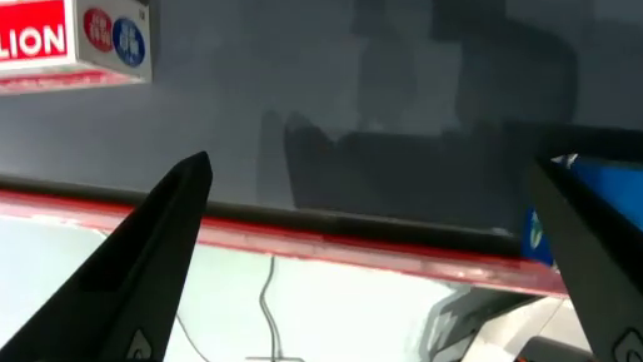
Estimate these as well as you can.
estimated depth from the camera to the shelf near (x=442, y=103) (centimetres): 16.7
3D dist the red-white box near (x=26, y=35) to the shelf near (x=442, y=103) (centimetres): 16.7
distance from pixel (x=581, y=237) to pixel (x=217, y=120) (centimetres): 15.1
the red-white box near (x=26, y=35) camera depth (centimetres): 16.7
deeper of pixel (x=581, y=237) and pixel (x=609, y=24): pixel (x=609, y=24)
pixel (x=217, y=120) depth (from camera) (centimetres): 19.1
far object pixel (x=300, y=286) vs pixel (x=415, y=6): pixel (x=300, y=286)
